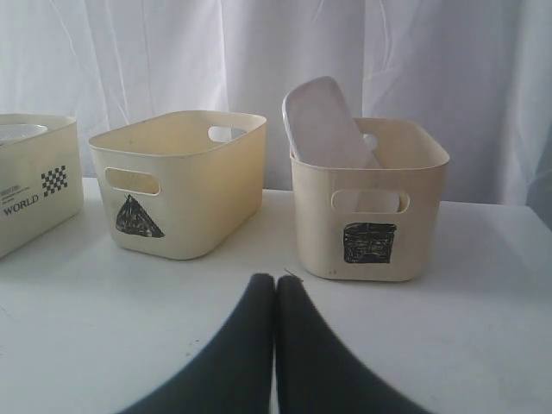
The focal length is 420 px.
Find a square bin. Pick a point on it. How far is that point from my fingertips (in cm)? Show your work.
Where the fingertips would meet: pixel (272, 302), depth: about 12.0 cm
Square bin: pixel (314, 232), depth: about 45.9 cm
Ahead = object depth - fingertip depth = 45.9 - 12.0 = 33.9 cm
Right of the fingertips: about 4.3 cm
Down from the fingertips: about 1.5 cm
Straight-line distance = sqrt(ahead^2 + right^2 + down^2) = sqrt(33.9^2 + 4.3^2 + 1.5^2) = 34.2 cm
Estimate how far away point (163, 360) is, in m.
0.38
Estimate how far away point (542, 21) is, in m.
0.62
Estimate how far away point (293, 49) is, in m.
0.71
